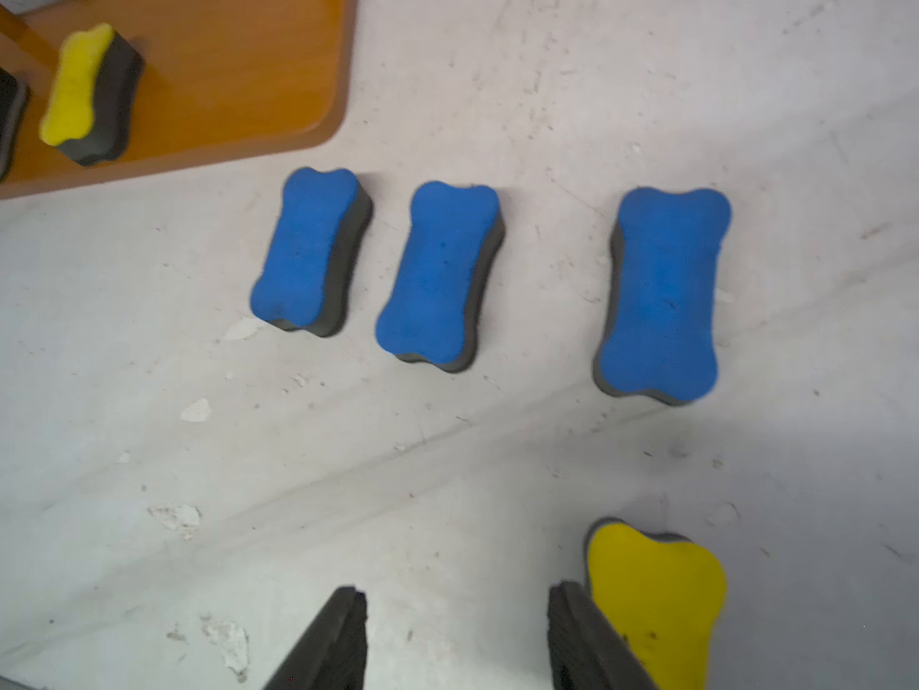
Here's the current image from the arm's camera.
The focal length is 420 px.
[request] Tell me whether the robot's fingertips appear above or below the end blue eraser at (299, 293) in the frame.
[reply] below
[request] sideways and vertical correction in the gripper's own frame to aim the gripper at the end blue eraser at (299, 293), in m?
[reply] left 0.067, up 0.034
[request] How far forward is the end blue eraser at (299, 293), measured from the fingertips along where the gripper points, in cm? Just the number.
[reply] 11.1
